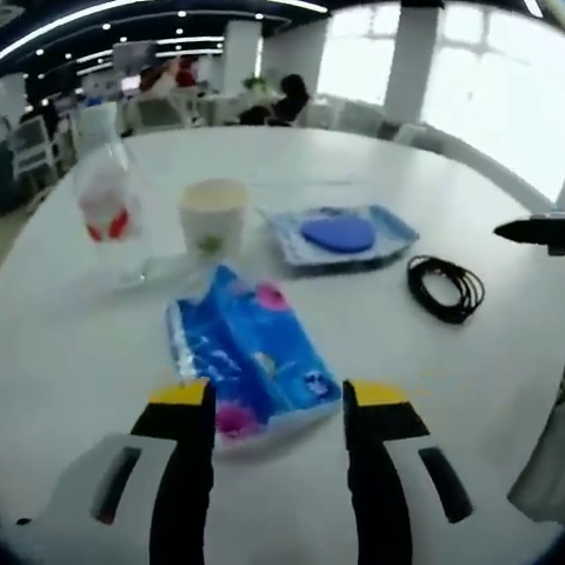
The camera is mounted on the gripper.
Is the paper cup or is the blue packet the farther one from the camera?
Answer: The paper cup
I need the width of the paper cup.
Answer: Approximately 5.5 centimeters
